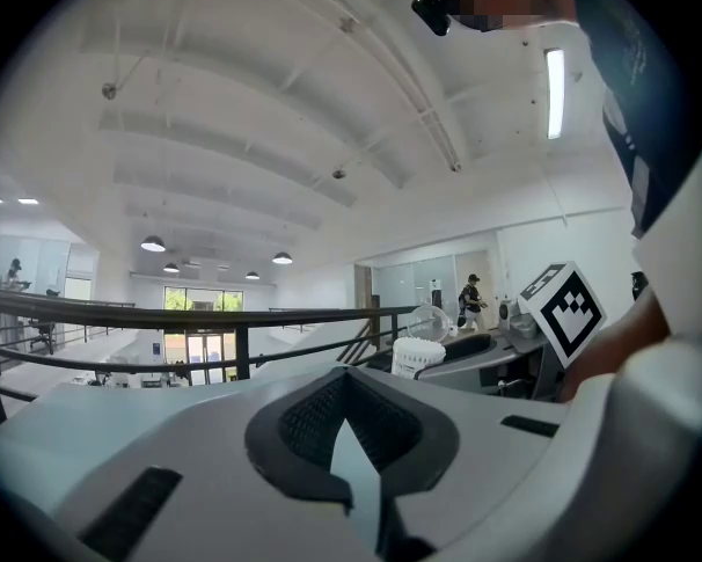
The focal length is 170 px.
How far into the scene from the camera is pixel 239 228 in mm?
4524

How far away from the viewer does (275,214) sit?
4.21 meters

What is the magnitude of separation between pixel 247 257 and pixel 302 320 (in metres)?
6.17

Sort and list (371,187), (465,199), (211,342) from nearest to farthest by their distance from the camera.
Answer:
1. (465,199)
2. (371,187)
3. (211,342)

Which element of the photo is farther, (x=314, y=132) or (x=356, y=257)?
(x=356, y=257)

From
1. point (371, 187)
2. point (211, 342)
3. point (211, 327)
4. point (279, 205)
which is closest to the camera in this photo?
point (211, 327)

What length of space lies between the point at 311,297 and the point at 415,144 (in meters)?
4.66

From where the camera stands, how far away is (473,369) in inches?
4.98

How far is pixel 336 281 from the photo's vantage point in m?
4.71

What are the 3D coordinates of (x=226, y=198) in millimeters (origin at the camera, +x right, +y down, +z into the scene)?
(-2944, -1970, 3375)

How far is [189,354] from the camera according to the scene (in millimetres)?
4273

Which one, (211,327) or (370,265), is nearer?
(211,327)

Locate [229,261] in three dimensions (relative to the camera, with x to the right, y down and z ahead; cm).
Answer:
(-433.0, -70.8, 546.4)

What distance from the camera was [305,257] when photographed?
17.842 ft

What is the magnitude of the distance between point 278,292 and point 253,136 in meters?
5.25

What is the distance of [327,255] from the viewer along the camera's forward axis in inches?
189.96

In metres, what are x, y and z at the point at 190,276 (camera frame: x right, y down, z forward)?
(-5.383, -0.151, 4.593)

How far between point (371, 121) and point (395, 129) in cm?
40.6

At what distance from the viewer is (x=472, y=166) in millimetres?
2560

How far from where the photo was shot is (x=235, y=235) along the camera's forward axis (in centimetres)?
456.9

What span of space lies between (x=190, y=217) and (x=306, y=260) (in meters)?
3.60

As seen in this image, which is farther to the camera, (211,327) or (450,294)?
(450,294)

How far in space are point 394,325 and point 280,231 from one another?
4721 mm
